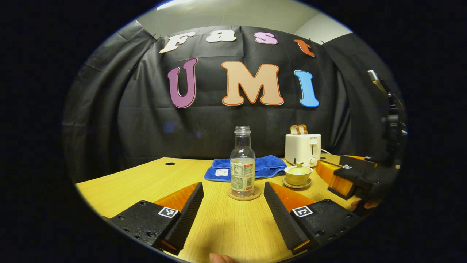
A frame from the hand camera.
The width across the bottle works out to 5.9cm.
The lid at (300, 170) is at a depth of 30.1cm.
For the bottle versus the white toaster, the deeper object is the white toaster.
